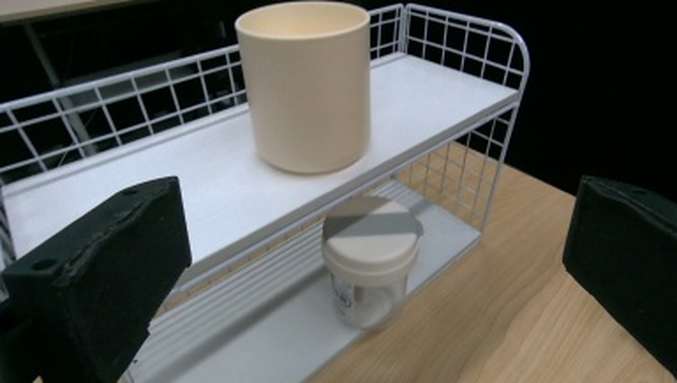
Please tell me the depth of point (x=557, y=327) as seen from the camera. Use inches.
about 15.2 inches

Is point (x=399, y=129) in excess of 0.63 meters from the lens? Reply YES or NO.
NO

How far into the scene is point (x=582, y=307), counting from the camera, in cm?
about 40.3 centimeters

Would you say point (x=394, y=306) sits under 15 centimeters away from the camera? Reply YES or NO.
NO

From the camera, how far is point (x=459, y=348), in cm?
about 36.9 centimeters

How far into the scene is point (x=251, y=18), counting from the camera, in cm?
about 25.0 centimeters

